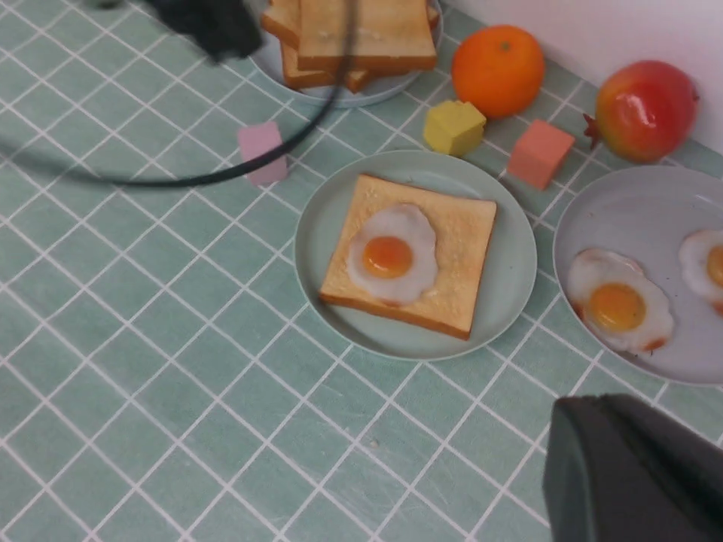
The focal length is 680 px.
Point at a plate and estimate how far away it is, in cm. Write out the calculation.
Position in the image: (435, 172)
Endpoints: (294, 255), (536, 255)
Size in the image = 536 - 294 = 242 px
Physical size: about 18.8 cm
Distance = focal length * physical size / size in the image = 680 * 18.8 / 242 = 52.8 cm
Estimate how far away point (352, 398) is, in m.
0.497
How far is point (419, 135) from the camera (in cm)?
60.4
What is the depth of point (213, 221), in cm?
56.9
